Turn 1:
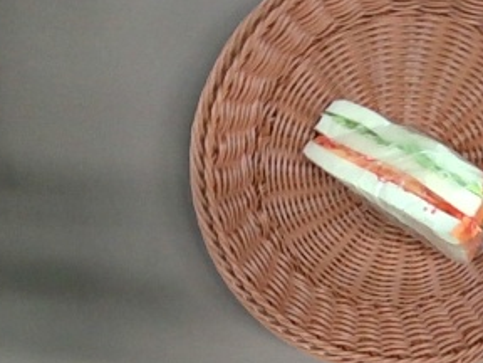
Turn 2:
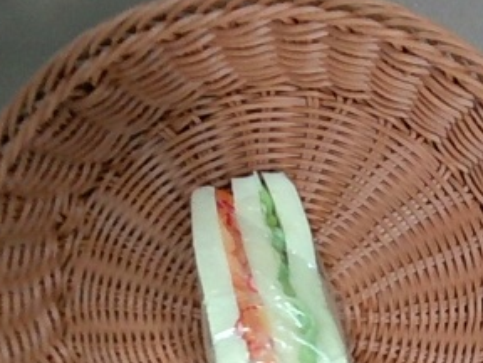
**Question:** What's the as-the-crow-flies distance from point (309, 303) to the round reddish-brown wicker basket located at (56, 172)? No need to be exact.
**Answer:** 13 cm

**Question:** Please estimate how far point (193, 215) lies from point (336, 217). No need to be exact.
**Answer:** 7 cm

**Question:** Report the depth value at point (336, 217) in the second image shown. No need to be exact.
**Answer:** 31 cm

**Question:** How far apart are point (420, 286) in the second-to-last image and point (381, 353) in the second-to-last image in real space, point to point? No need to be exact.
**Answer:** 6 cm

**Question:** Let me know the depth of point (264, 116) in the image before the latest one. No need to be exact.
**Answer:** 48 cm

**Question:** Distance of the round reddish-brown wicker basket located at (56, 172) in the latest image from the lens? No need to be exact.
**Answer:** 31 cm

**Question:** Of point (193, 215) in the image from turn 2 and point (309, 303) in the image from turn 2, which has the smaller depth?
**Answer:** point (309, 303) in the image from turn 2

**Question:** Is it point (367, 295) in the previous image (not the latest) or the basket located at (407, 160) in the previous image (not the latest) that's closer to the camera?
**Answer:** the basket located at (407, 160) in the previous image (not the latest)

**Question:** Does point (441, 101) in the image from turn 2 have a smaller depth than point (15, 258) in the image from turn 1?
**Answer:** yes

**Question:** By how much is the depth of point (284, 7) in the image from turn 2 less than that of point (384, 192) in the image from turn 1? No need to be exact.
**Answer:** 13 cm

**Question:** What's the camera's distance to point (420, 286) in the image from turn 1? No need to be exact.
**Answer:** 48 cm

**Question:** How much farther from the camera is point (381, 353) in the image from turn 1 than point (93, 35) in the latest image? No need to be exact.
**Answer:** 19 cm

